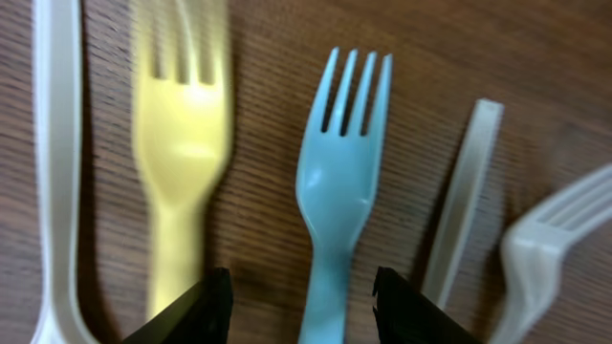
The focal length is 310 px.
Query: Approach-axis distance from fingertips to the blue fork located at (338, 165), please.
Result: 1.7 cm
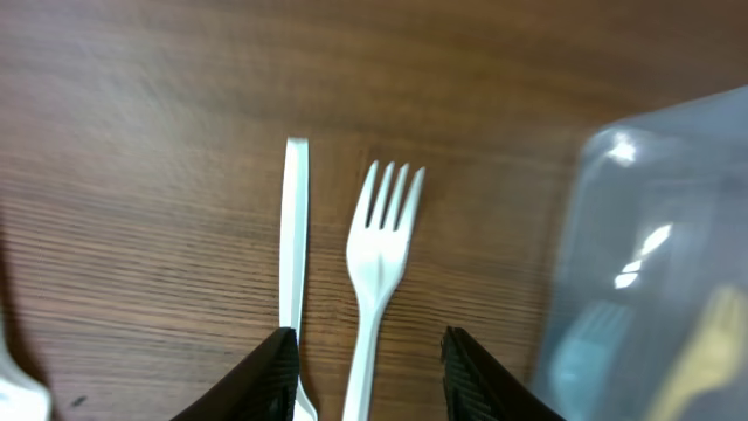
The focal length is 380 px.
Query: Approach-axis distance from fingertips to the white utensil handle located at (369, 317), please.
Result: 6.4 cm
